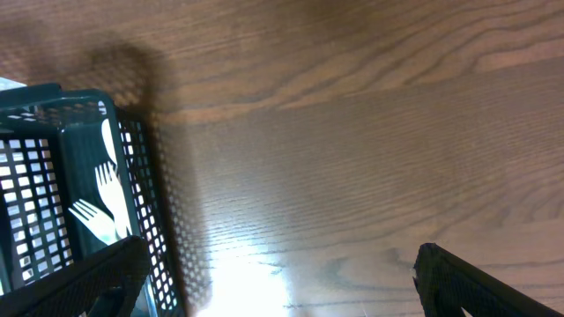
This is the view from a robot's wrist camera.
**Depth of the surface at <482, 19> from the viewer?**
approx. 310 millimetres

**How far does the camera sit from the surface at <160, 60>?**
approx. 318 millimetres

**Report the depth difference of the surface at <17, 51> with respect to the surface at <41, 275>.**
approx. 43 millimetres

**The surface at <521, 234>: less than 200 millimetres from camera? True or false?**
false

